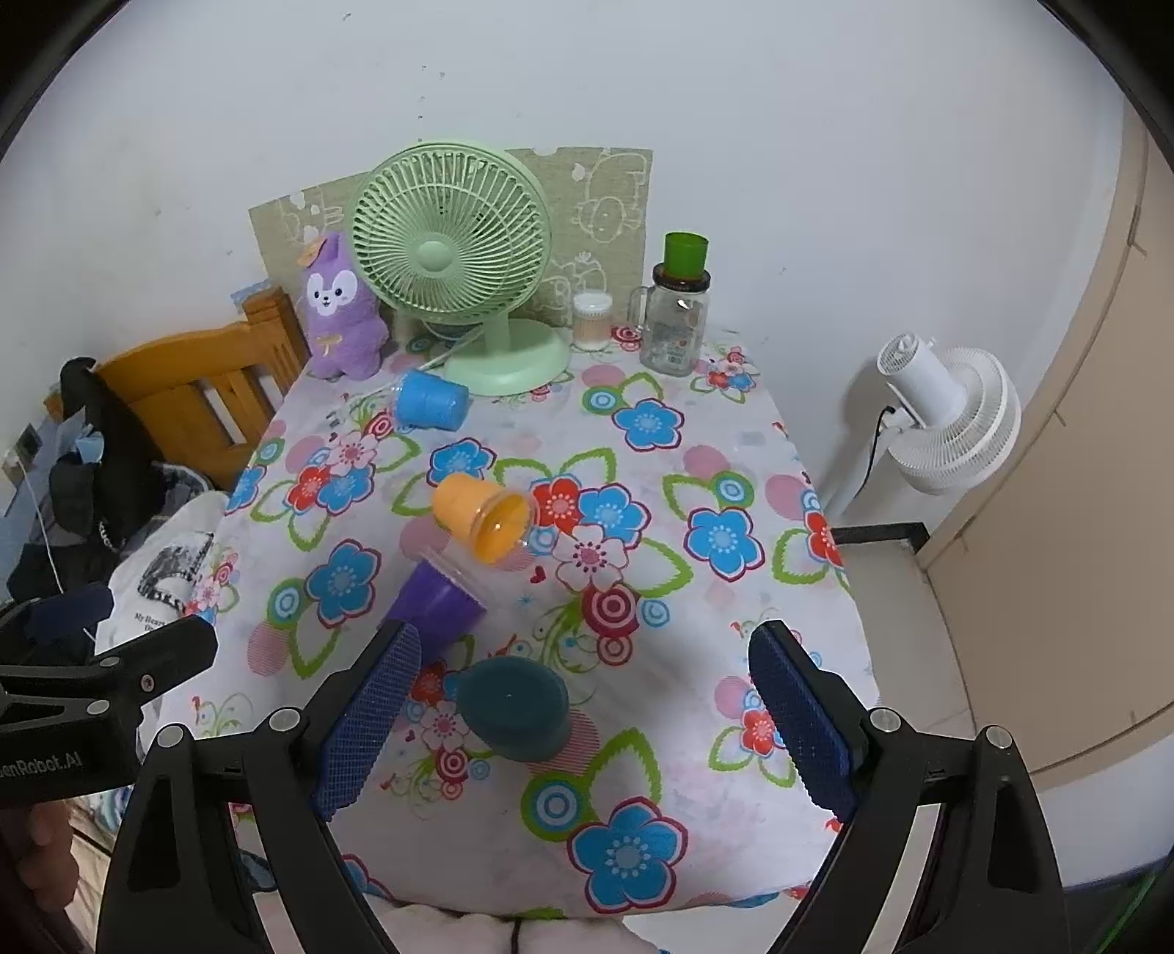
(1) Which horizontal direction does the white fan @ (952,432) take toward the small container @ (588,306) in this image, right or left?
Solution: Left
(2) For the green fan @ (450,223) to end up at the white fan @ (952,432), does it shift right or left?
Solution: Right
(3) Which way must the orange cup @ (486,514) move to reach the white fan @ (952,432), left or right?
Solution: Right
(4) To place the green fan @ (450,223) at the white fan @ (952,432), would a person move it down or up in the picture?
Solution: Down
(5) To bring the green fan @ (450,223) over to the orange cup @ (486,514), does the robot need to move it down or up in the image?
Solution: Down
